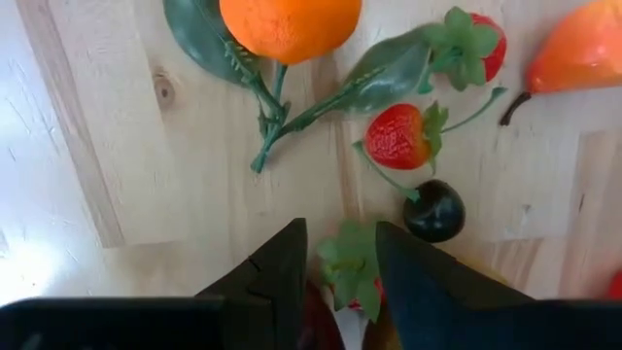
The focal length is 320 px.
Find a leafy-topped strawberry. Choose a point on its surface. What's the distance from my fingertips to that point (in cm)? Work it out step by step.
Where the fingertips would meet: at (342, 232), depth ≈ 11.0 cm
Leafy-topped strawberry: at (352, 277), depth ≈ 14.0 cm
Forward = object depth − fingertip depth = 14.0 − 11.0 = 3.0 cm
Right of the fingertips ≈ 0.7 cm
Down from the fingertips ≈ 2.5 cm
Distance = √(forward² + right² + down²) = √(3.0² + 0.7² + 2.5²) = 4.0 cm
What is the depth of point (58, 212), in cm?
14.2
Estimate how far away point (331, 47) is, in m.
0.09
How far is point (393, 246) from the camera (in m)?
0.09
